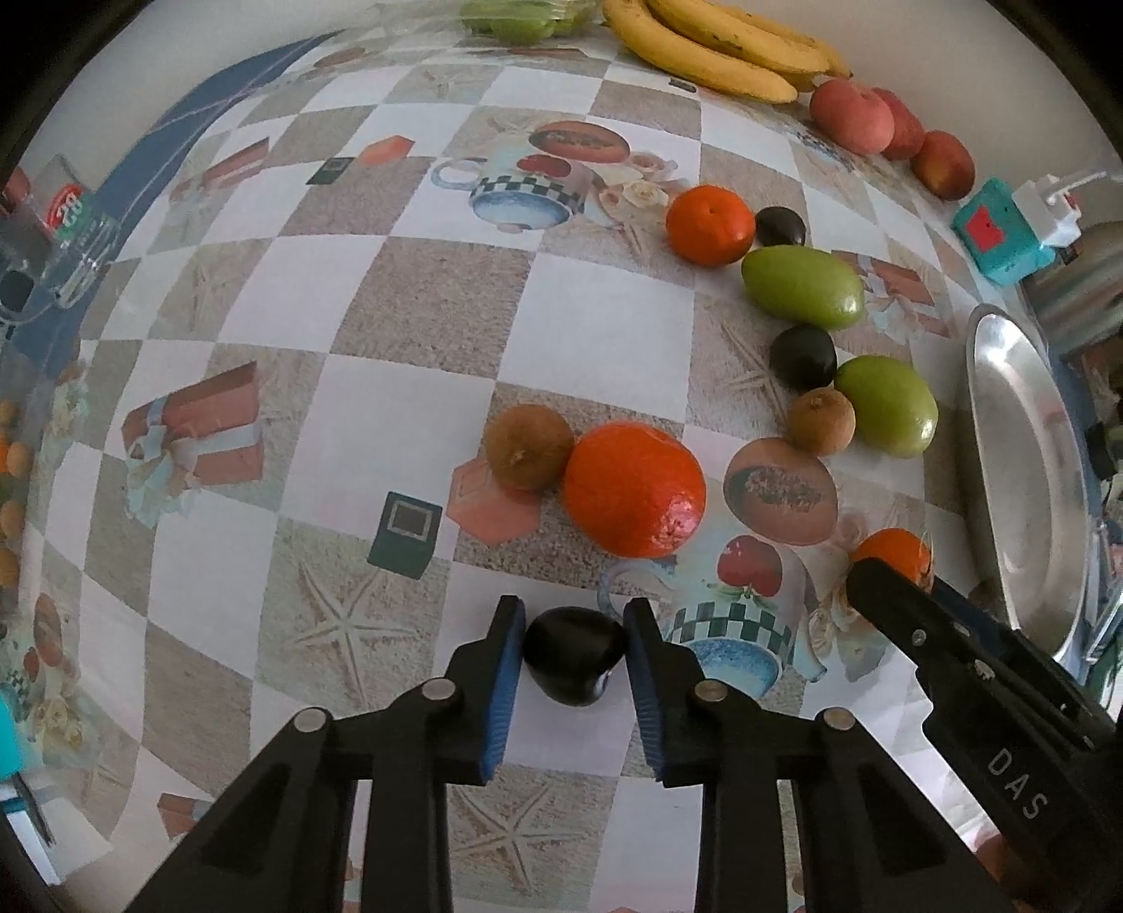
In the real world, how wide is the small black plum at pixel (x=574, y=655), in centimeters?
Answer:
About 2.6 centimeters.
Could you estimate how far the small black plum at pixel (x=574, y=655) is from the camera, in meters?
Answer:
About 0.106 meters.
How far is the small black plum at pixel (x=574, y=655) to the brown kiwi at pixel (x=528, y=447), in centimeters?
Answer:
About 5.7 centimeters.
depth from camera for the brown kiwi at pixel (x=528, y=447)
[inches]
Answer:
About 4.7 inches.
